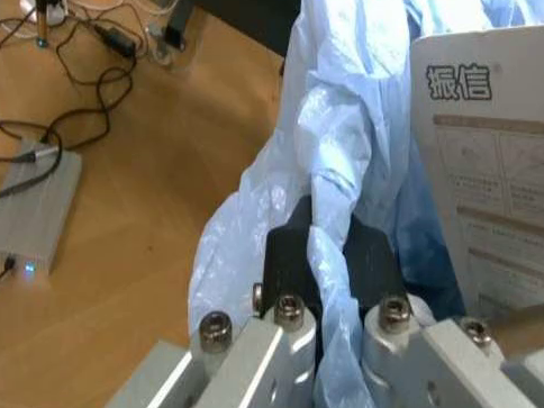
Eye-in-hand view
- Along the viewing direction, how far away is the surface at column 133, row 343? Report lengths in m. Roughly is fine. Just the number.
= 0.82
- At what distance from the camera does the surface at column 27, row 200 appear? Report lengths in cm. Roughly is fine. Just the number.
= 85
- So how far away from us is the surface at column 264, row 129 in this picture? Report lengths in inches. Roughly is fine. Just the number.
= 54
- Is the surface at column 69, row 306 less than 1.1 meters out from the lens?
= yes
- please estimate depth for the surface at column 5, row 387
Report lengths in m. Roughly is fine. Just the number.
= 0.70
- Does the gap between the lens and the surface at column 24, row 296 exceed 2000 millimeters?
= no
